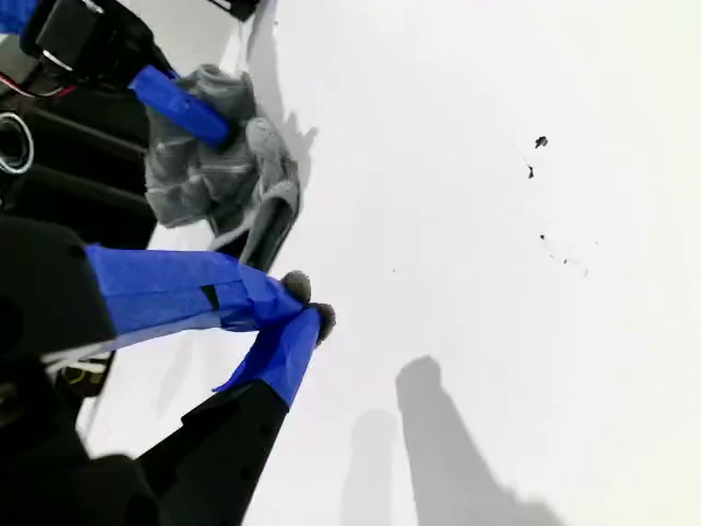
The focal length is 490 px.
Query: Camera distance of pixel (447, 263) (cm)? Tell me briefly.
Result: Looking through the camera, pixel (447, 263) is about 15.8 cm away.
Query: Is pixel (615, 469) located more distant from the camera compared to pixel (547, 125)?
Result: no
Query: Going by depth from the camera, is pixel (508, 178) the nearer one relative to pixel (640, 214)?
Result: no
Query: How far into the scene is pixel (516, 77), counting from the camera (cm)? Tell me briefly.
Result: The distance between the lens and pixel (516, 77) is 15.7 cm.
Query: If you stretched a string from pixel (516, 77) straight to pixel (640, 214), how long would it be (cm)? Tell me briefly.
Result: The estimated distance from pixel (640, 214) to pixel (516, 77) is 6.8 cm.
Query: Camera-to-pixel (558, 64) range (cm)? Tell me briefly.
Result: Pixel (558, 64) has a depth from the camera of 14.3 cm.
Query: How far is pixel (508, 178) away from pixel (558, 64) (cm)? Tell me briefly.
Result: Pixel (508, 178) and pixel (558, 64) are 3.5 cm apart.
